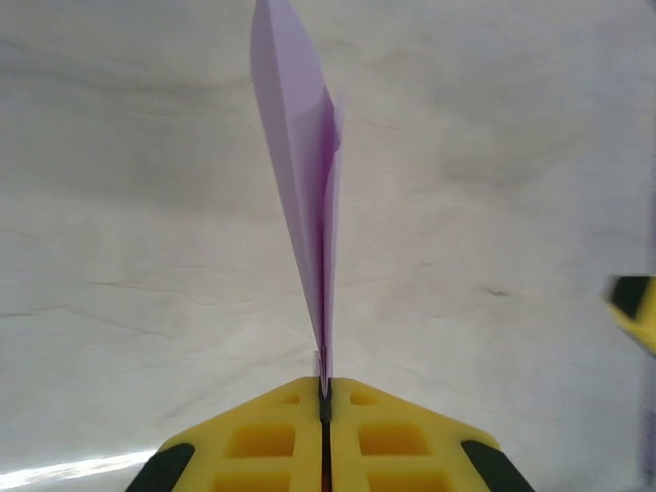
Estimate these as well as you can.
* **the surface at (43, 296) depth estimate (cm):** 20.3
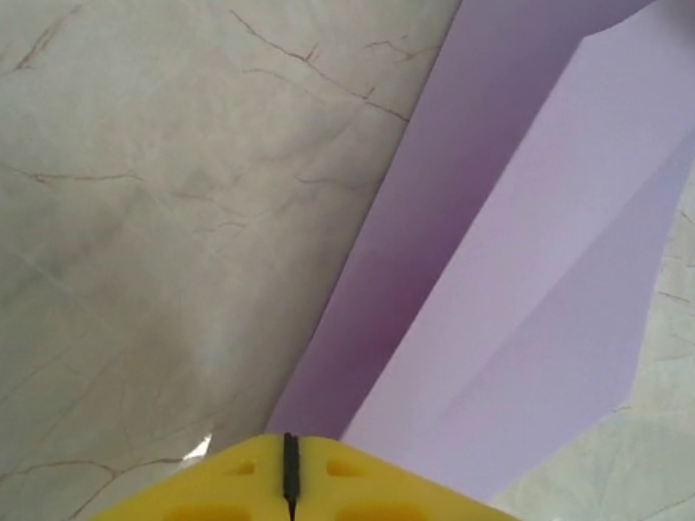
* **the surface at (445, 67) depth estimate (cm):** 12.8
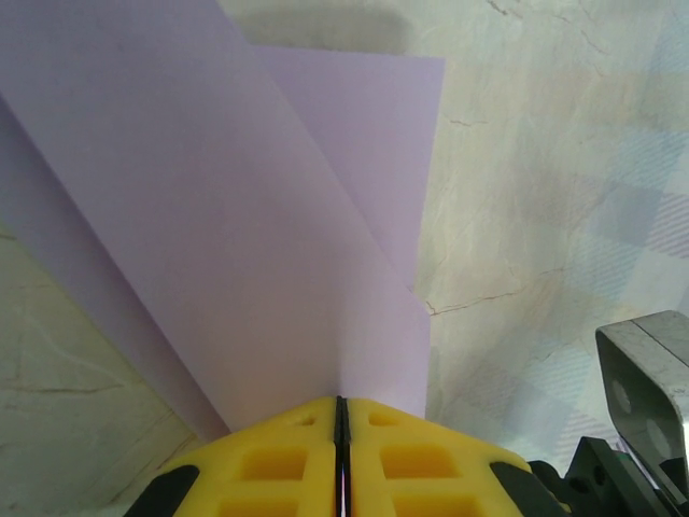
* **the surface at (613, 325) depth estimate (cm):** 12.9
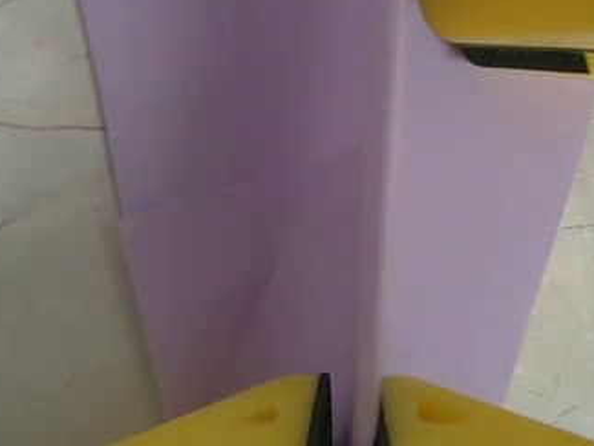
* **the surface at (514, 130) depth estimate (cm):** 13.1
